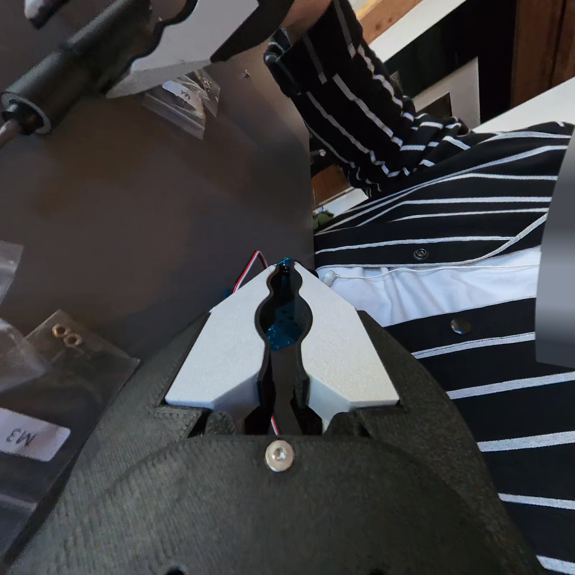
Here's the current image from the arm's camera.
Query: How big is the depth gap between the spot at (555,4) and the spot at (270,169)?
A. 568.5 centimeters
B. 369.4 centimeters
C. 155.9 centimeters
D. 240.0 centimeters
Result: D
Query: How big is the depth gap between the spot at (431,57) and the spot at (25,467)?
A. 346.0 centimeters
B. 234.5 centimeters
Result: A
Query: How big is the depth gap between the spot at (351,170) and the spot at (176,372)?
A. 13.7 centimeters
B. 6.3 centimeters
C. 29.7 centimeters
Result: C
